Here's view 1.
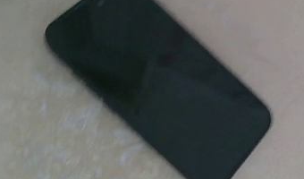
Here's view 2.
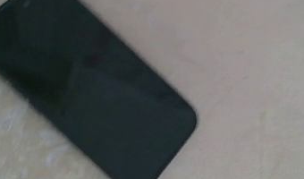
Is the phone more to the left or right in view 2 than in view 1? left
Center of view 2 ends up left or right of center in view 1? right
